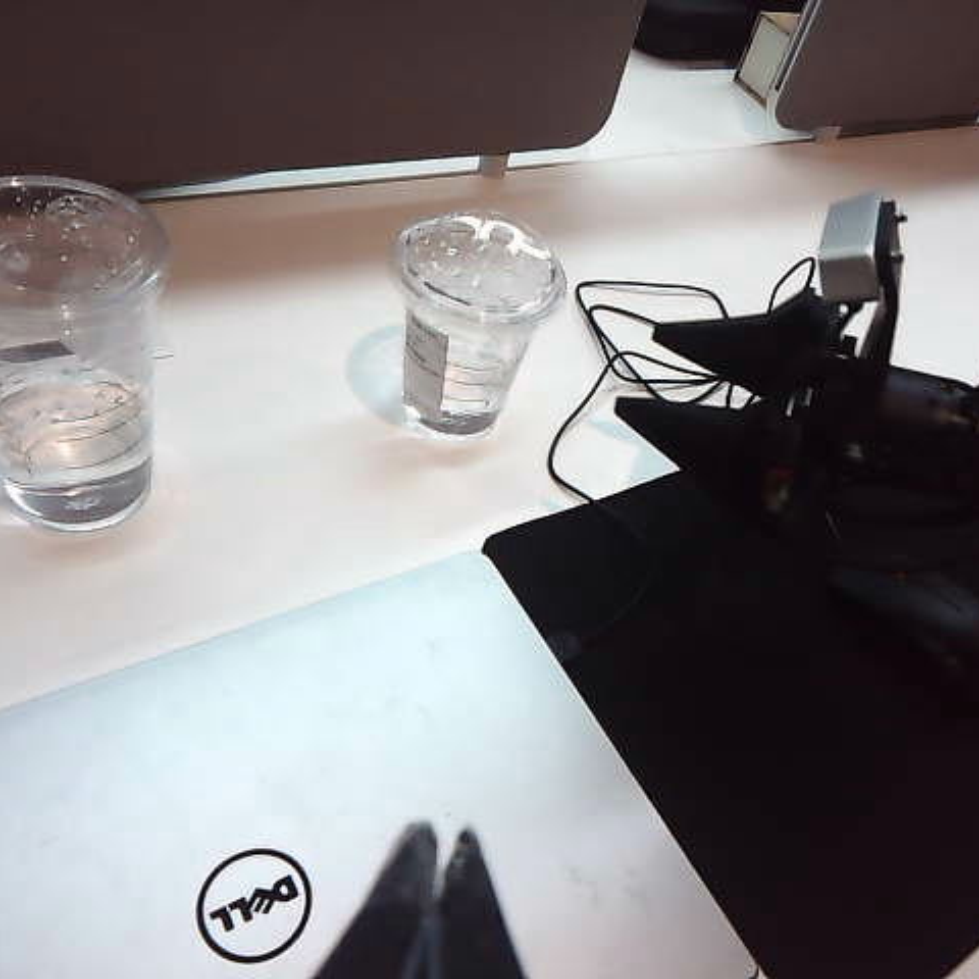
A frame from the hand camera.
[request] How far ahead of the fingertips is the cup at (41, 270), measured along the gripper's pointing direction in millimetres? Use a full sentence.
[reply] Along the gripper's pointing direction, the cup at (41, 270) lies ahead of the fingertips by 289 mm.
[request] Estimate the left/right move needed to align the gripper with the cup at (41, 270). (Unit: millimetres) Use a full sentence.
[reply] Measured left/right from the fingertips, the cup at (41, 270) sits 183 mm to the left.
